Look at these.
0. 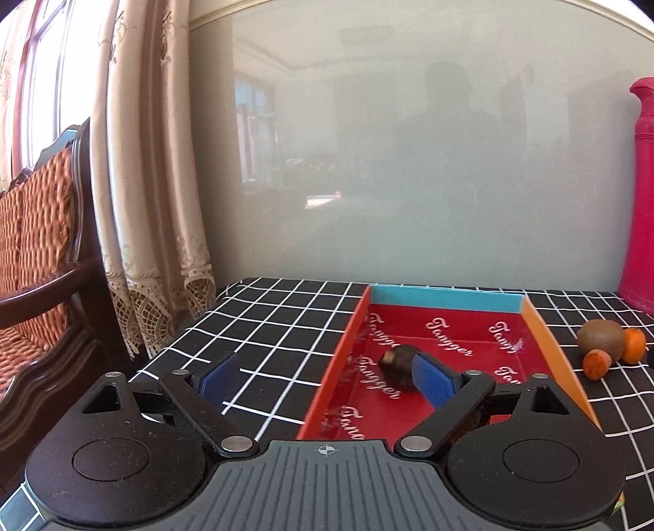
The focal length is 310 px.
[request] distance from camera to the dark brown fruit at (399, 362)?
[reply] 236 mm
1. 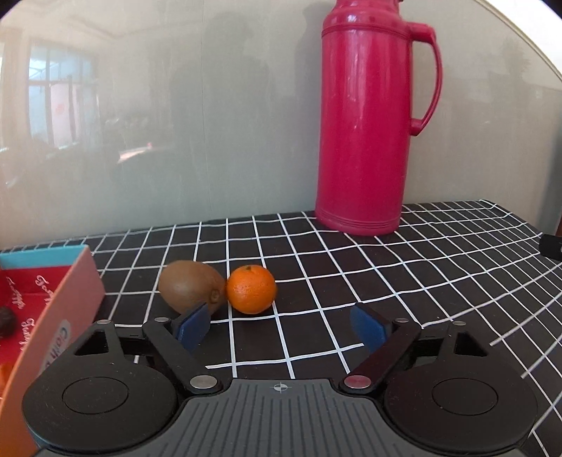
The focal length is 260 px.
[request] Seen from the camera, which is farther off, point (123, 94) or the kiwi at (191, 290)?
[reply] point (123, 94)
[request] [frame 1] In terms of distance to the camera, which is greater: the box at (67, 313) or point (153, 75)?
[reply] point (153, 75)
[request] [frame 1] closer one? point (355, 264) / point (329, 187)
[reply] point (355, 264)
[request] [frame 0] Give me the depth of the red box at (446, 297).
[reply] 292 mm
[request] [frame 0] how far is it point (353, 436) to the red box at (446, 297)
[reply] 167 mm
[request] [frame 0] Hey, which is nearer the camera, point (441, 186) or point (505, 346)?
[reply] point (505, 346)
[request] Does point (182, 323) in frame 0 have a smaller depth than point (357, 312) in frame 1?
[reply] no
